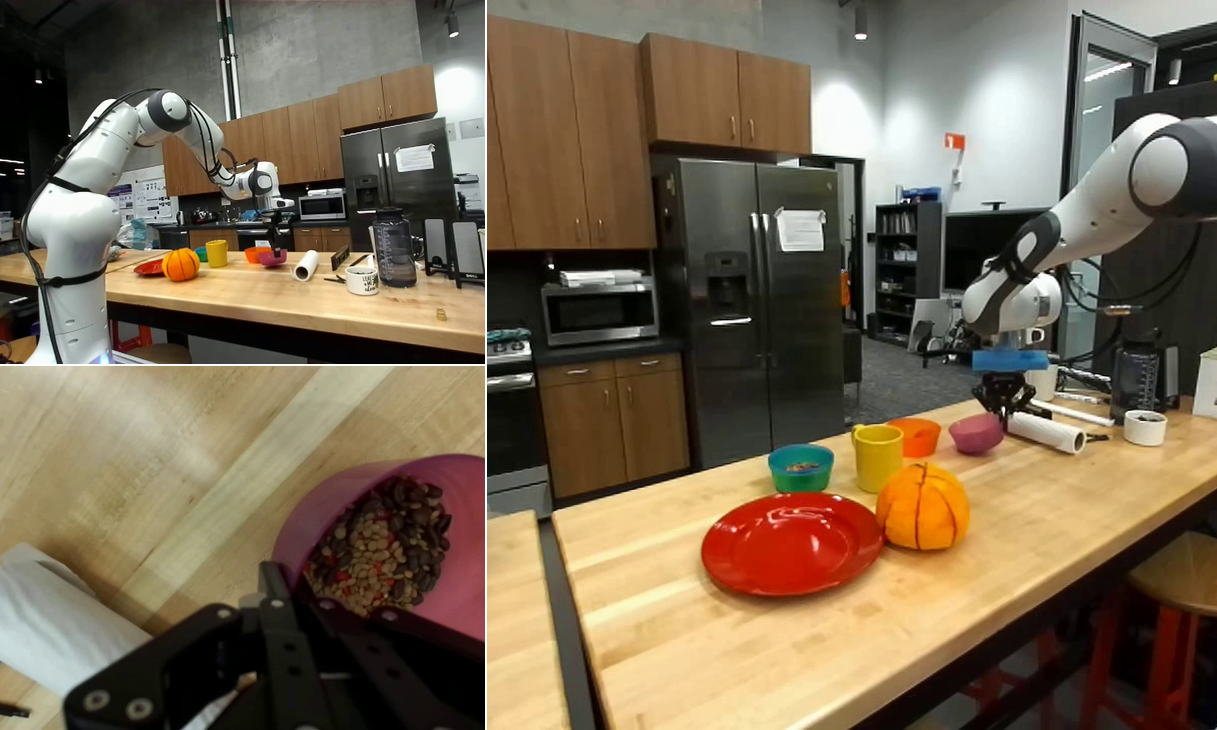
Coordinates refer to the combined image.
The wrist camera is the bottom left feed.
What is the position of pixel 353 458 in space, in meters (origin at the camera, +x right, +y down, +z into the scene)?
(0.058, -0.047, 0.199)

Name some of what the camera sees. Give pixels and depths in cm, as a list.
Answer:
- paper roll [48, 628]: 17.8 cm

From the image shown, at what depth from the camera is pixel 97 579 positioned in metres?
0.221

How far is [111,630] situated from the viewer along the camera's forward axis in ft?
0.649

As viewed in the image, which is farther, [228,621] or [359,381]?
[359,381]

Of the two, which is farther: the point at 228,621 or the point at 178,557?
the point at 178,557

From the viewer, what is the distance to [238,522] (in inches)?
8.28

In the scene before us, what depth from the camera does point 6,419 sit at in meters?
0.186

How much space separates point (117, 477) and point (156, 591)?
73 millimetres

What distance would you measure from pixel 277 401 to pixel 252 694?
148mm

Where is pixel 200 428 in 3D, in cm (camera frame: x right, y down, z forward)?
(-2.2, -6.2, 19.1)

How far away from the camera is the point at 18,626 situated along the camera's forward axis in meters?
0.173

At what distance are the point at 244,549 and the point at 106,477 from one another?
0.286 ft

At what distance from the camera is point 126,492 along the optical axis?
0.202 metres

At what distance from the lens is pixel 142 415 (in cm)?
18.8

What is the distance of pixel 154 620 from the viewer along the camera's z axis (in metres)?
0.233

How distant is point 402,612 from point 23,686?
25.4 cm

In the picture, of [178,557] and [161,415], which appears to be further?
[178,557]
